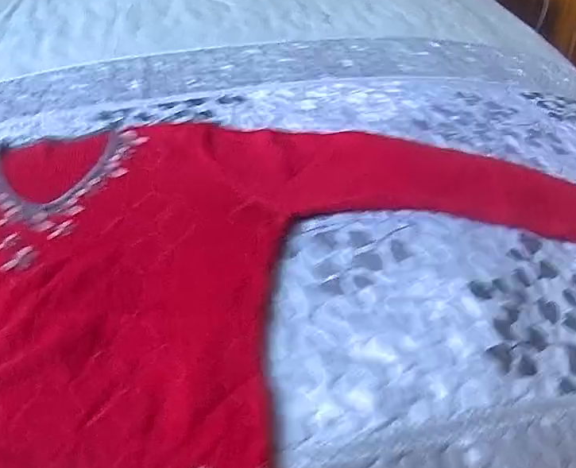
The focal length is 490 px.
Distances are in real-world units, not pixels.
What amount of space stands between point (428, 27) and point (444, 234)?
1.927ft

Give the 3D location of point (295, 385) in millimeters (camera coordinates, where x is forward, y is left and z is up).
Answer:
(310, -6, -99)

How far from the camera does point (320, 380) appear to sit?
0.314 meters

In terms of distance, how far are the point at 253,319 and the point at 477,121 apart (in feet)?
1.360

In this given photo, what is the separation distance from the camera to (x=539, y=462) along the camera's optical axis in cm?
27.5

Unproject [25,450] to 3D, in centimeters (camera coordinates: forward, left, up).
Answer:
(25.3, 16.5, -13.3)

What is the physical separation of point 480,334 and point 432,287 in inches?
2.14

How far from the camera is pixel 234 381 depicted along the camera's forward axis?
1.009 feet

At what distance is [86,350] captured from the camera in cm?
31.8

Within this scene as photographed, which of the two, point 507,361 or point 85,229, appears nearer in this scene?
point 507,361

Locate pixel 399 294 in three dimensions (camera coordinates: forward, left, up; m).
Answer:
(0.370, -0.087, -0.043)

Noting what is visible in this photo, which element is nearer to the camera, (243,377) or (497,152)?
(243,377)

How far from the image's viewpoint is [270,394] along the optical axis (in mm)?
304

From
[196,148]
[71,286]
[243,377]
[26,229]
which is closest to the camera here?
[243,377]

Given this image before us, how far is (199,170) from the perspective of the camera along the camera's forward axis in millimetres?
491

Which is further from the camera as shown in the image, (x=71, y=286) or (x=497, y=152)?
(x=497, y=152)

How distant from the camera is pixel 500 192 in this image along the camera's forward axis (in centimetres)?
47.4

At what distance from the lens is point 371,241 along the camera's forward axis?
1.369ft

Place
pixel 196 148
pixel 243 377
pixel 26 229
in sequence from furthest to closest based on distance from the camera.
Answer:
pixel 196 148, pixel 26 229, pixel 243 377

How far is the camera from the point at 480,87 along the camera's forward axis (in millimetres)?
660

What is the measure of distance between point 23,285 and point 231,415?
20.9 cm

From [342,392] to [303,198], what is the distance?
205 mm

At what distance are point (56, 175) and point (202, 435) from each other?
353 mm
